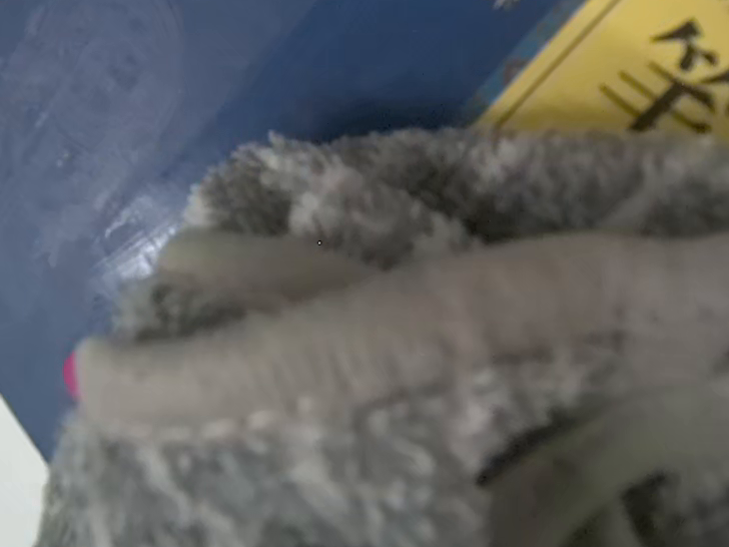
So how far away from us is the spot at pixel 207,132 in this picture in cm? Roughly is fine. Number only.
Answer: 11
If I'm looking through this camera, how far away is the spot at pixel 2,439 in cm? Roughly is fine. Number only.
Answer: 14
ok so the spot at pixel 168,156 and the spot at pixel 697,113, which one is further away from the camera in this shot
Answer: spot at pixel 168,156
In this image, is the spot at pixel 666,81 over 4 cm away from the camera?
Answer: Yep.
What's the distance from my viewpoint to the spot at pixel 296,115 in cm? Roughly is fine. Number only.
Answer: 10
